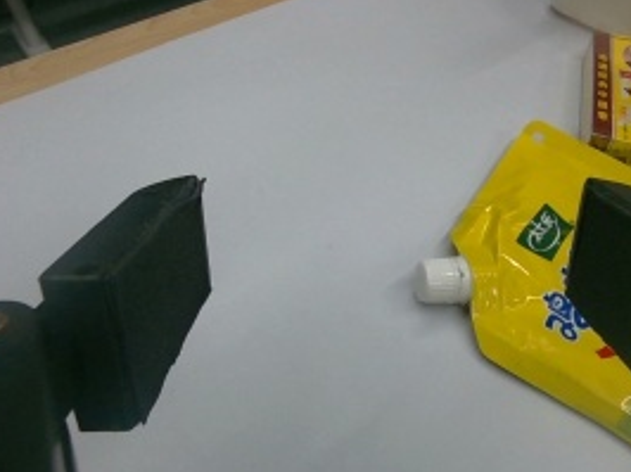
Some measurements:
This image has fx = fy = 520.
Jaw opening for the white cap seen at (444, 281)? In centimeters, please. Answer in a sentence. Side to side, the width of the white cap seen at (444, 281) is about 2.4 centimeters.
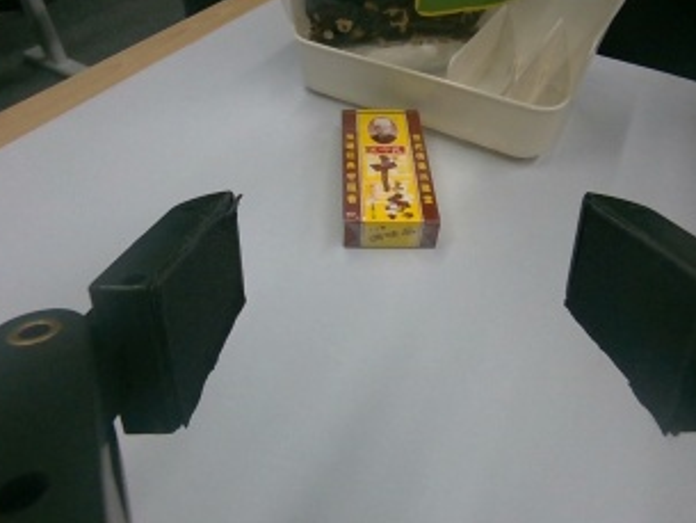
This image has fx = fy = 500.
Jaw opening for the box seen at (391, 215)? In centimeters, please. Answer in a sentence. Side to side, the width of the box seen at (391, 215) is about 5.8 centimeters.
